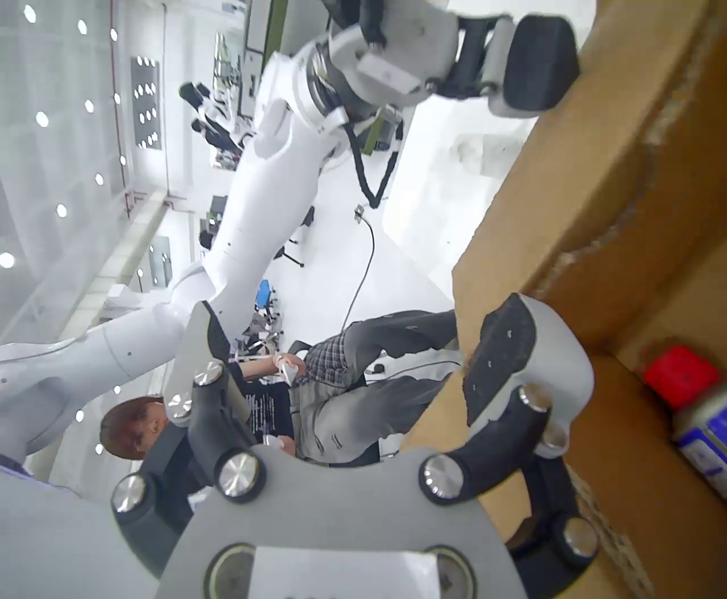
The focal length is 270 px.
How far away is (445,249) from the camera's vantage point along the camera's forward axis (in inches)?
16.26

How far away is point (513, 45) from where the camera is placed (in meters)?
0.142

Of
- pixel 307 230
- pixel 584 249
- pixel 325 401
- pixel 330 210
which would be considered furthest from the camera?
pixel 307 230

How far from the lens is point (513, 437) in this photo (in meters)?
0.062

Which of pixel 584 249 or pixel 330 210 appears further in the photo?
pixel 330 210

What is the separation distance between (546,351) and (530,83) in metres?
0.158

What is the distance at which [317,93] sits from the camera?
20.3 centimetres

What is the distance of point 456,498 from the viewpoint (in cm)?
5.3

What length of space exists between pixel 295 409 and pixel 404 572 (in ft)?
3.472

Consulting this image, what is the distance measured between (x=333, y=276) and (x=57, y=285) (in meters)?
5.369

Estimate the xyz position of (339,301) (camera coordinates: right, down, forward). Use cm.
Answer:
(-13.6, 8.5, 227.9)

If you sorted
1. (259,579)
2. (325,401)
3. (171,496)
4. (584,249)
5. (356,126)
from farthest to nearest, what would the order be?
(325,401) > (356,126) > (584,249) > (171,496) > (259,579)

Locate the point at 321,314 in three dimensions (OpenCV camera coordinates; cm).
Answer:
(-33.0, 22.3, 260.7)

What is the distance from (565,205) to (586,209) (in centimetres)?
1.1

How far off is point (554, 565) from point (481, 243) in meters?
0.172

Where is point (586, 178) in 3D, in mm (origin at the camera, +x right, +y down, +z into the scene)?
(100, -49, 110)

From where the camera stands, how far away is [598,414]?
0.507 ft

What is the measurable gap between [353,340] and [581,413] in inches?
30.32

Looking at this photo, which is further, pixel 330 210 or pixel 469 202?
pixel 330 210

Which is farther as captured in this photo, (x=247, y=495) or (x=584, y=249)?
(x=584, y=249)

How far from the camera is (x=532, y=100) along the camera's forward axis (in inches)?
5.59

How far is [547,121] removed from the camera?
0.151m

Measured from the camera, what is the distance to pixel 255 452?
61mm
